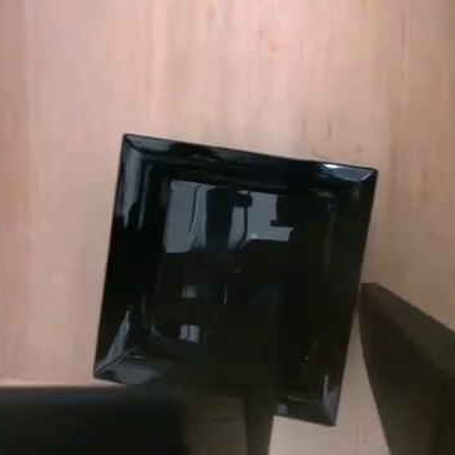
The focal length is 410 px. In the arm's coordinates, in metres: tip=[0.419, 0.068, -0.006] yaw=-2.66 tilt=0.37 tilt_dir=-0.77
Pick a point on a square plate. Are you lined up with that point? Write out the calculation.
Square plate: pixel (231, 273)
Spot straight below the gripper: (324, 299)
Offset right in the image ≈ -0.023 m
Offset up in the image ≈ 0.008 m
Image right, in the arm's axes = (cos(yaw), sin(yaw)) = (cos(-2.66), sin(-2.66)) = (-0.886, -0.463)
Image up, in the arm's axes = (-sin(yaw), cos(yaw)) = (0.463, -0.886)
Move = offset right × image right + offset up × image up = -0.023 × (-0.886, -0.463) + 0.008 × (0.463, -0.886) = (0.024, 0.004) m
Goal = tip + move = (0.419, 0.068) + (0.024, 0.004) = (0.443, 0.072) m
Distance to move = √(0.024² + 0.004²) = 0.024 m
Lined up (within 0.02 m)? 0.024 ≥ 0.02, so no
